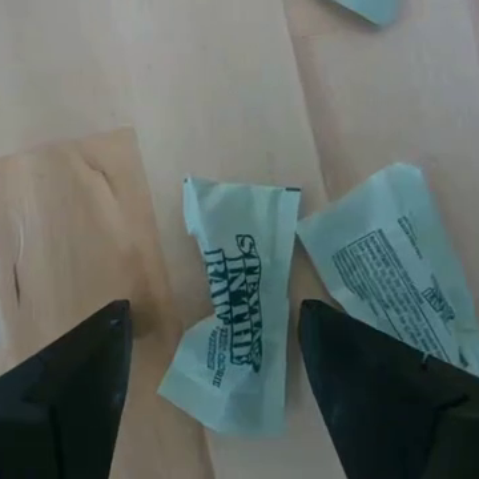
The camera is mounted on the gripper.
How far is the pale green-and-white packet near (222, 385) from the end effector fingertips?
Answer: 1.6 centimeters
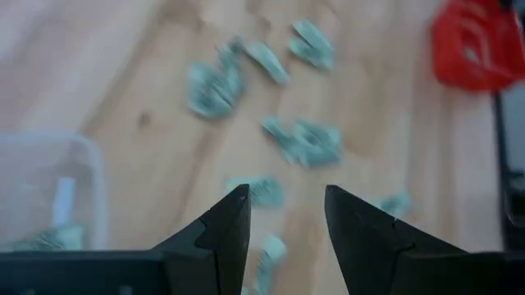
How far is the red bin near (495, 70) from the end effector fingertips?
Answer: 40.6 centimeters
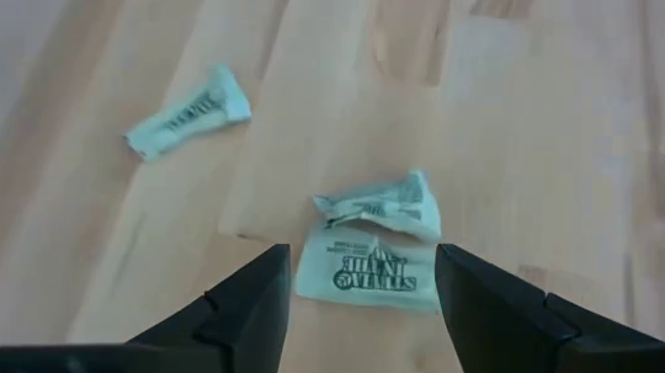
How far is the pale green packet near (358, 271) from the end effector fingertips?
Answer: 5.7 centimeters
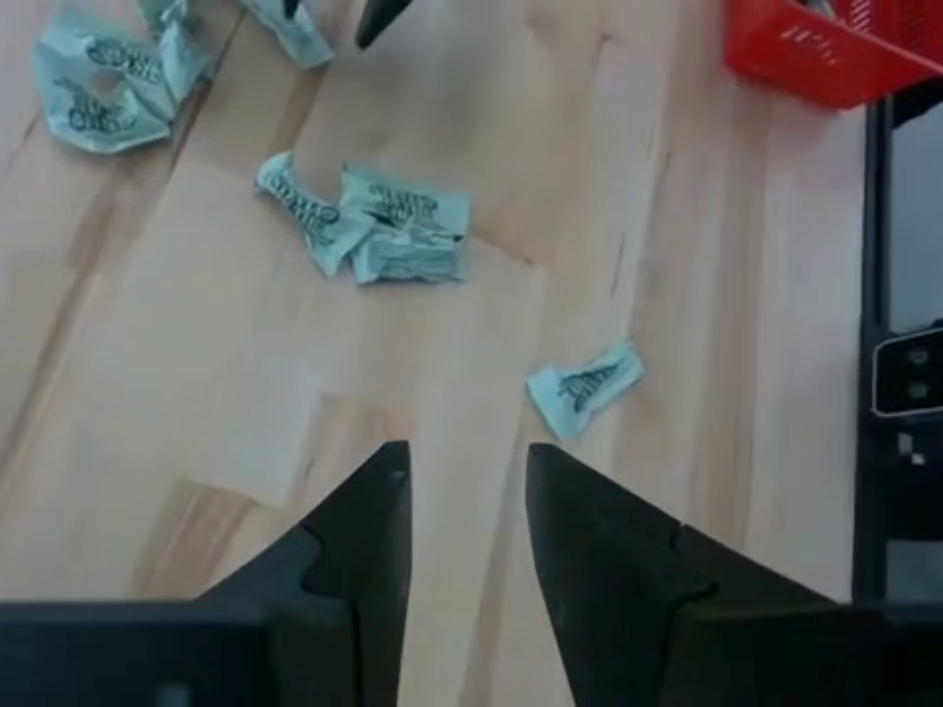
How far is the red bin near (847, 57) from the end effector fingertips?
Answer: 37.6 centimeters
